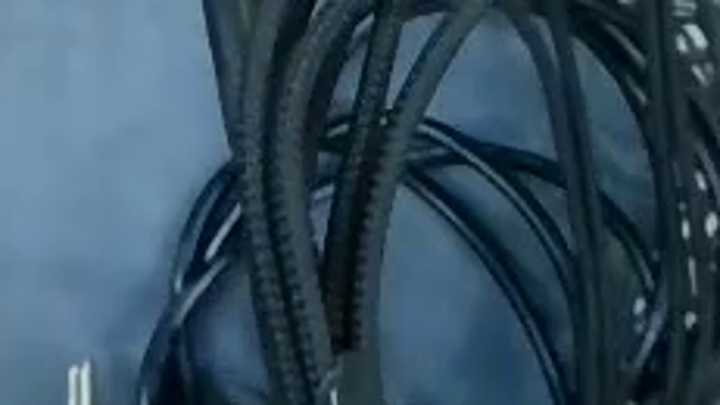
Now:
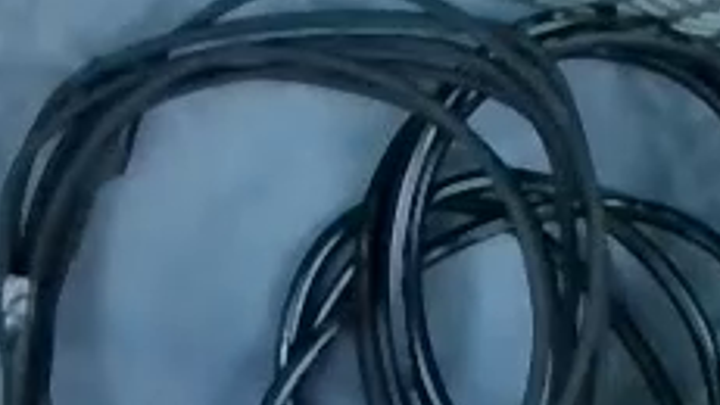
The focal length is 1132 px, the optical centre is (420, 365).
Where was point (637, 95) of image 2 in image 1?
[508, 50]
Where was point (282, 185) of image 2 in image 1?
[174, 125]
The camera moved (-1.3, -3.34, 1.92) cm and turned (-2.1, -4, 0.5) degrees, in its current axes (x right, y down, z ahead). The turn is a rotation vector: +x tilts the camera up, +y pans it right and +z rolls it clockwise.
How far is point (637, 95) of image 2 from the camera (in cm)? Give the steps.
Same point in image 1: (508, 50)
Lens distortion: too large to triangulate
Depth by eye: about 32.7 cm
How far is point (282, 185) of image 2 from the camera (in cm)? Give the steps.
Same point in image 1: (174, 125)
Lens distortion: too large to triangulate
Depth by eye: about 31.7 cm
